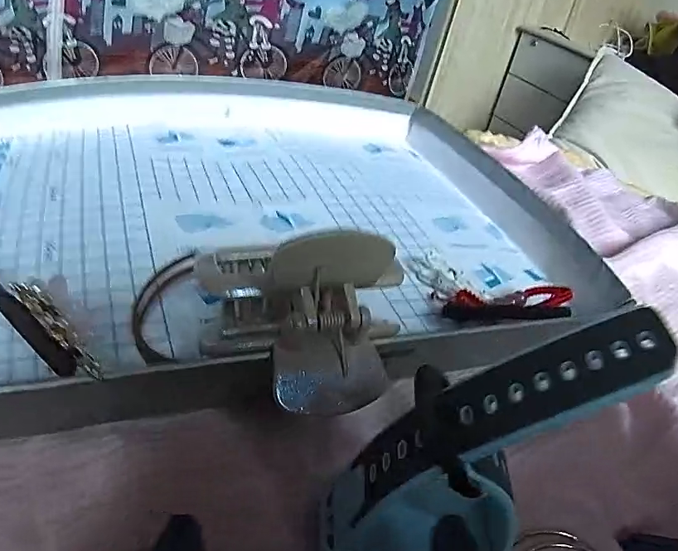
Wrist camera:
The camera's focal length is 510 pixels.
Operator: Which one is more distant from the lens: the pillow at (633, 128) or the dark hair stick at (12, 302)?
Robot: The pillow.
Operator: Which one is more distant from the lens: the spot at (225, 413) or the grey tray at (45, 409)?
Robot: The spot at (225, 413).
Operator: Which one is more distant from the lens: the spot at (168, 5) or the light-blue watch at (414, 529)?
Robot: The spot at (168, 5).
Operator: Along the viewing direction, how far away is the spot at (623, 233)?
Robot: Approx. 33.7 centimetres.
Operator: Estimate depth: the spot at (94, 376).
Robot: Approx. 11.8 centimetres.
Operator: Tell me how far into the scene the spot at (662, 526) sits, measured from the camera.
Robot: Approx. 14.6 centimetres.
